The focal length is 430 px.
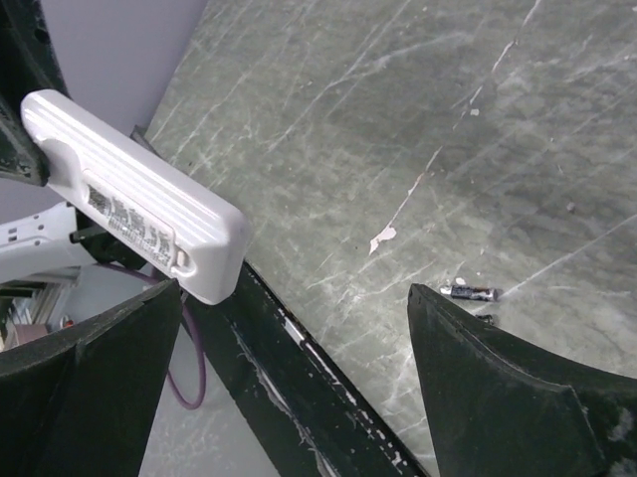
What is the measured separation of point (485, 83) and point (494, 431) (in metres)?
0.34

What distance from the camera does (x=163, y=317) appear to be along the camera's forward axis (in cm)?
13.0

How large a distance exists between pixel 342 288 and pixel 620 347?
221 mm

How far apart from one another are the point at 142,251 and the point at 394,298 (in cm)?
24.6

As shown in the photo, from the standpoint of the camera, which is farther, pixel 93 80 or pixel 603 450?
pixel 93 80

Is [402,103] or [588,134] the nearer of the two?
[588,134]

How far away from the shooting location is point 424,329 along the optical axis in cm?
12.6

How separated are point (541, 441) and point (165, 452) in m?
0.58

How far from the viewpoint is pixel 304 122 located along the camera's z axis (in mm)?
489

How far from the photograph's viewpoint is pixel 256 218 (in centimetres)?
51.3

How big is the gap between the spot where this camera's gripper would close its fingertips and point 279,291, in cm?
32.4

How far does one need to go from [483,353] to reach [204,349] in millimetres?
483

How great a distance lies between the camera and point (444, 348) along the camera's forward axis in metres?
0.11

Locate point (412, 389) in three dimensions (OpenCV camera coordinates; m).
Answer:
(0.077, 0.124, 0.356)

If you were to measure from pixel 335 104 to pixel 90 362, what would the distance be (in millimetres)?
417

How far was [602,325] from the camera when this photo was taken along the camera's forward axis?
0.28m

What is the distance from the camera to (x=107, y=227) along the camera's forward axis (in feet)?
0.63

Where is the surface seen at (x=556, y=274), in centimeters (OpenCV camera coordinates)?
(16.7, 2.5, 30.4)

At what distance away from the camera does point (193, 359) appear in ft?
1.75

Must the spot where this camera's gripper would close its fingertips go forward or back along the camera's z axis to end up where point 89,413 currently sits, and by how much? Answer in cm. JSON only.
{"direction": "back", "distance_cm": 6.2}

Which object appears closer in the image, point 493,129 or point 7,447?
point 7,447

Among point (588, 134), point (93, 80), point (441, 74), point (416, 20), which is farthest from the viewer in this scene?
point (93, 80)

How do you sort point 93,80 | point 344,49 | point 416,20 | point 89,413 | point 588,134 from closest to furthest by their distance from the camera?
point 89,413 → point 588,134 → point 416,20 → point 344,49 → point 93,80

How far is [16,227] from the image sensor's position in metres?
0.45

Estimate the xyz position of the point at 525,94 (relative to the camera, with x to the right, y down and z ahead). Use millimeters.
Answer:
(162, -113, 339)

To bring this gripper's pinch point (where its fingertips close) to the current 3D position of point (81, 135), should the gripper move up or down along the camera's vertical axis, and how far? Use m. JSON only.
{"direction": "up", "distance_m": 0.063}

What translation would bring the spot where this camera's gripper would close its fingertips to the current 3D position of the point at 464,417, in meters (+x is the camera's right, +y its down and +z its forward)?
(0.041, 0.021, -0.054)
